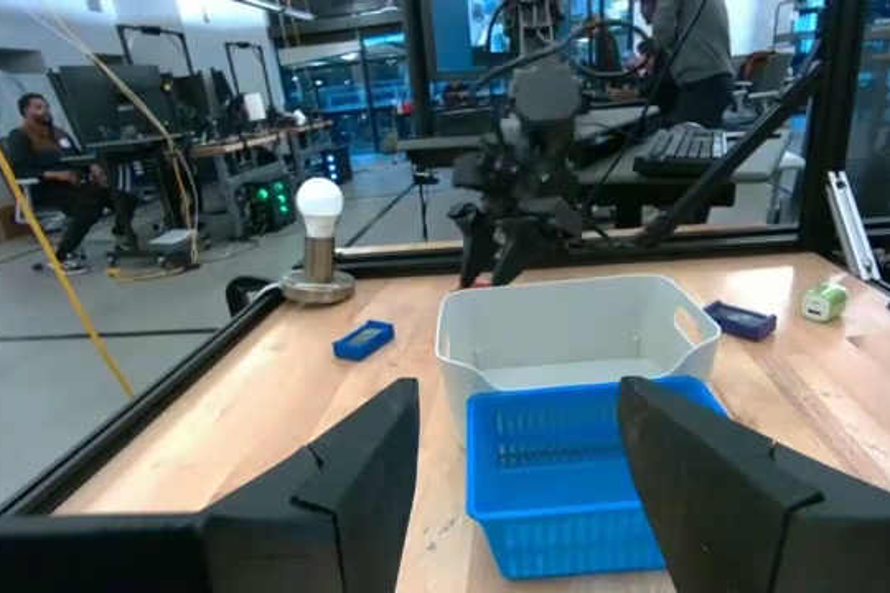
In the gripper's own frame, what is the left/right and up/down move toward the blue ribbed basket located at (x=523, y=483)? Needs 2.6 cm to the right and 17.6 cm down to point at the blue ribbed basket.
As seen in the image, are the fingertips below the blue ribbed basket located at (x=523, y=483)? No.
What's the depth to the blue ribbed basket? It's roughly 35.0 cm from the lens.
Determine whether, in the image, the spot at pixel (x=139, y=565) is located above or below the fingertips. In the image, the spot at pixel (x=139, y=565) is below the fingertips.
